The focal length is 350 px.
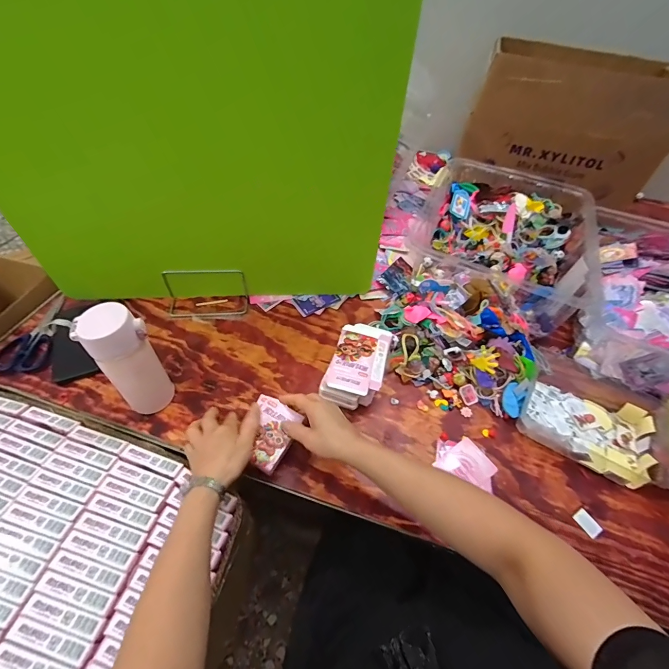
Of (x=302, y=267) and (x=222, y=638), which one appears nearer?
(x=302, y=267)

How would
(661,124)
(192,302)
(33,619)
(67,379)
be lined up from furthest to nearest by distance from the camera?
1. (661,124)
2. (192,302)
3. (67,379)
4. (33,619)

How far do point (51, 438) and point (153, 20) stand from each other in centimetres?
59.7

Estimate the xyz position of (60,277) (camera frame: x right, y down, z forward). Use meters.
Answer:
(-0.499, -0.104, 0.643)

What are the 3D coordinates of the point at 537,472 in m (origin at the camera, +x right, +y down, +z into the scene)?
(0.309, 0.210, 0.529)

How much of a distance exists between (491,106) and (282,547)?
134.1 centimetres

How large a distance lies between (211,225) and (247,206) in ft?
0.264

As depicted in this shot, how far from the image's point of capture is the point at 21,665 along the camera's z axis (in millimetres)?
362

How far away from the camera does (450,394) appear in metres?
0.599

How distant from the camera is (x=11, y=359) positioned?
59.9cm

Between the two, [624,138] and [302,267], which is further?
[624,138]

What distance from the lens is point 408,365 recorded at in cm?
61.9

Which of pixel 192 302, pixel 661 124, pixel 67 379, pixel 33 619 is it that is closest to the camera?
pixel 33 619

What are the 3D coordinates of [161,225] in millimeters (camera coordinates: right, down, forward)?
(-320, -201, 650)

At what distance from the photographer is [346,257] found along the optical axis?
0.693 meters

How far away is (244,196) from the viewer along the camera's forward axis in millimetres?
640

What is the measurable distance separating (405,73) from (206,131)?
32.5cm

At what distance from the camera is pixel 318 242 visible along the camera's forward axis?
68.5 centimetres

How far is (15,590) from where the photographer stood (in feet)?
1.315

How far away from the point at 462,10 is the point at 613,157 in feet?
2.247

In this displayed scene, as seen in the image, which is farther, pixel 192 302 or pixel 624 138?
pixel 624 138

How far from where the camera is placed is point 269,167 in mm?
606

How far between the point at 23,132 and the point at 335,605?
0.781 meters
